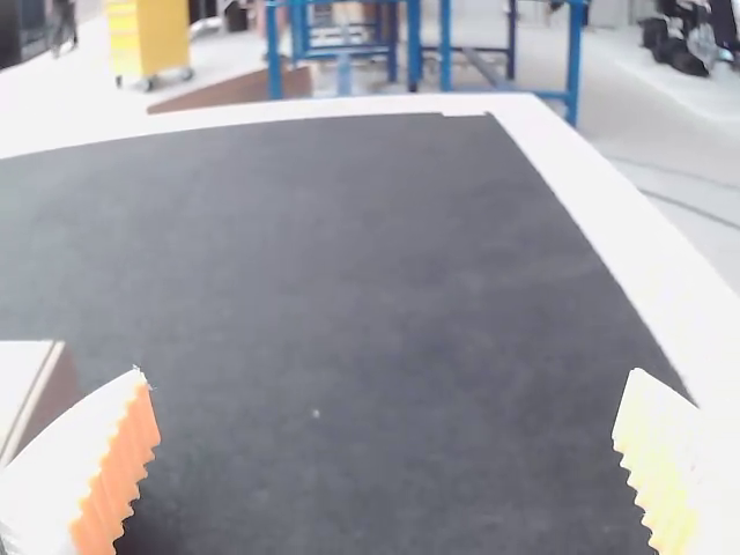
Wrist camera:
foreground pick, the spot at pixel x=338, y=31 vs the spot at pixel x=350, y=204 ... The spot at pixel x=350, y=204.
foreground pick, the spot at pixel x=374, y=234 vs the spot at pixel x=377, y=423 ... The spot at pixel x=377, y=423.
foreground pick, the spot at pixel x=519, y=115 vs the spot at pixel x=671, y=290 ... The spot at pixel x=671, y=290.
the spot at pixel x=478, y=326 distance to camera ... 461 mm.
